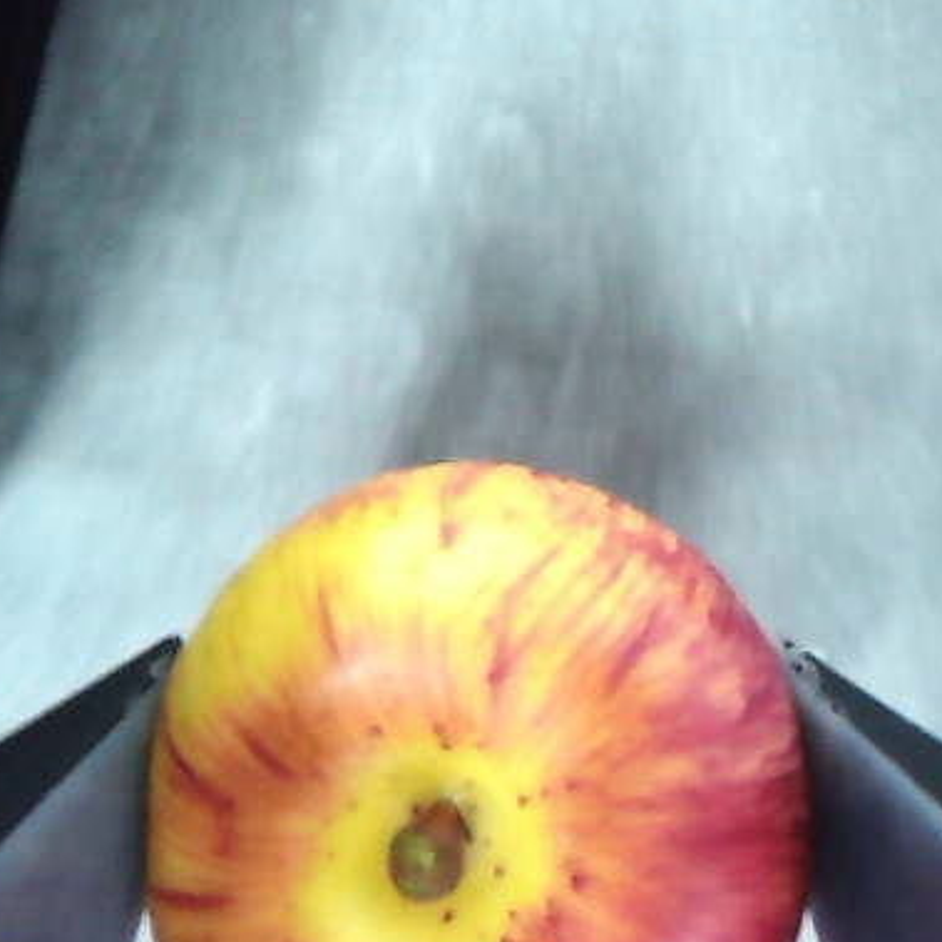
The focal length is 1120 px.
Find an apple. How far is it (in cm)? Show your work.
Position in the image: (480, 722)
Endpoints: (152, 756), (801, 756)
Size in the image = 801 − 152 = 649 px
Actual size ≈ 5.9 cm
Distance = focal length × actual size ÷ size in the image = 1120 × 5.9 ÷ 649 = 10.2 cm
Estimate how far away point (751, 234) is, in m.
0.171
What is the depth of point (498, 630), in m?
0.096
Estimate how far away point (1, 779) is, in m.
0.093
